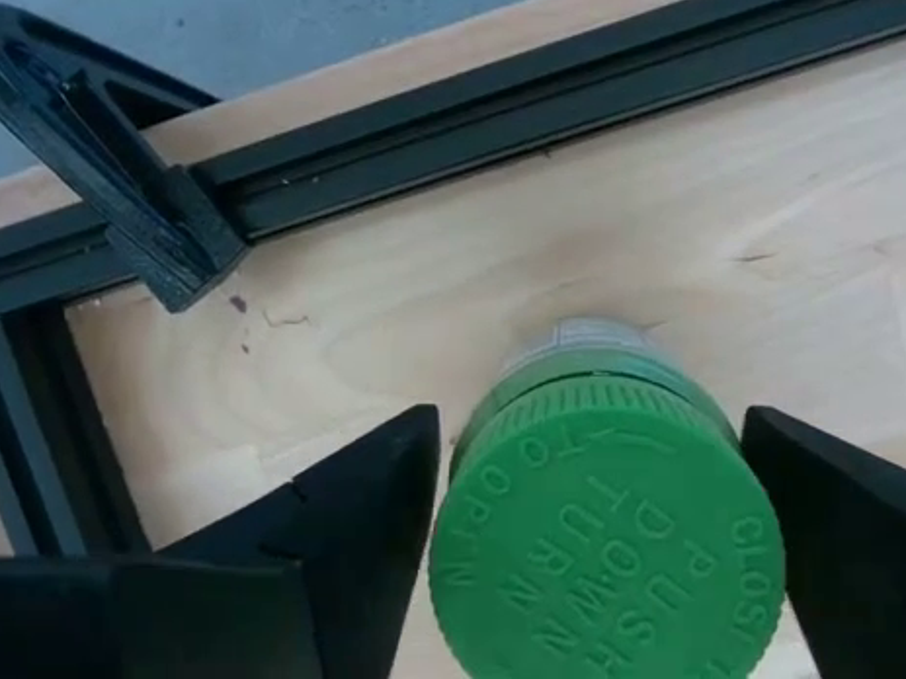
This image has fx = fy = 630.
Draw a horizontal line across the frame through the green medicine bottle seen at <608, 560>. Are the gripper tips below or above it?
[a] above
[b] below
[a]
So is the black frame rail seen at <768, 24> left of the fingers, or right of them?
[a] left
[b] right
[b]
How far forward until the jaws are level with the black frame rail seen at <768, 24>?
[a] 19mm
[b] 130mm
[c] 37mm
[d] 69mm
[d]
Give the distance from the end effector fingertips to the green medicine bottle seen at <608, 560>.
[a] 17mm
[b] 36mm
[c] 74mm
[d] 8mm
[b]
